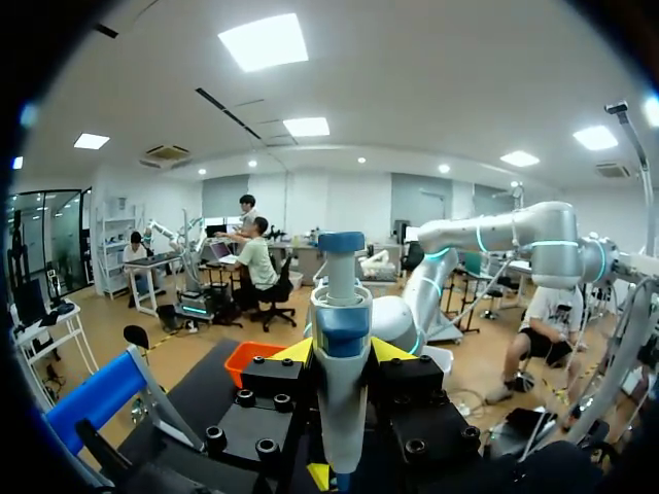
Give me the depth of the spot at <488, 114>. 171 cm
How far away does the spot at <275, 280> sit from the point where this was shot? 235 cm
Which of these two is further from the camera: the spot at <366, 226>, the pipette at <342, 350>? the spot at <366, 226>
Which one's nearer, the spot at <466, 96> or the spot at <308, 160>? the spot at <466, 96>
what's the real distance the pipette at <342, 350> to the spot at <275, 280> 238 cm
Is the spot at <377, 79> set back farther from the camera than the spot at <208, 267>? no
